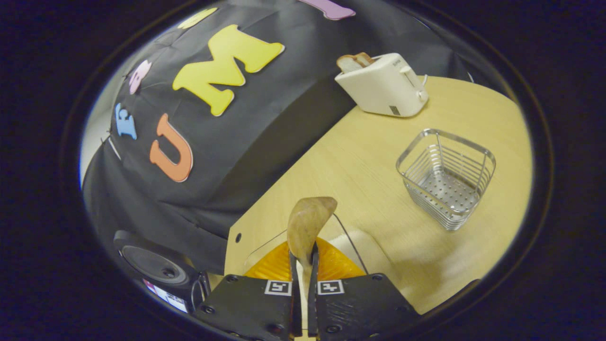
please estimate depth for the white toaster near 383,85 approximately 23.5 cm
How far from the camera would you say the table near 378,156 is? approximately 30.0 cm
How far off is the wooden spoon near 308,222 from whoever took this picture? approximately 10.0 cm
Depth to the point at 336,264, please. approximately 9.3 cm
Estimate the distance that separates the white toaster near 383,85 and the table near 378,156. approximately 18.6 cm
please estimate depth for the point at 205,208 approximately 73.0 cm
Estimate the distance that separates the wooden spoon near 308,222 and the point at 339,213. approximately 20.7 cm
